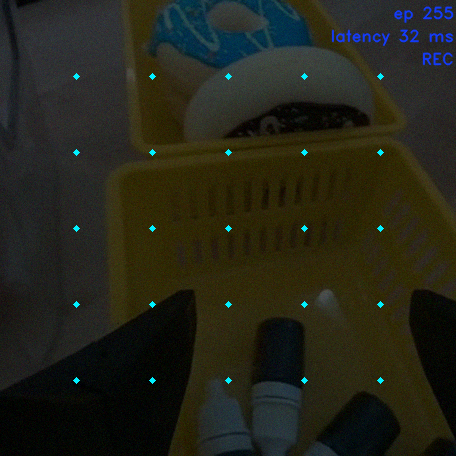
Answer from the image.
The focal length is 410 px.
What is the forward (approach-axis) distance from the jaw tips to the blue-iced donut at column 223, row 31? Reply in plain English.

12.1 centimetres ahead.

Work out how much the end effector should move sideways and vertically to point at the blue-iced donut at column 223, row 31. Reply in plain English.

Needs 3.0 centimetres to the left and 7.9 centimetres up to point at the blue-iced donut at column 223, row 31.

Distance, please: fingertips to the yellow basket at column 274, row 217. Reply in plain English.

I'd put it at 6.7 centimetres.

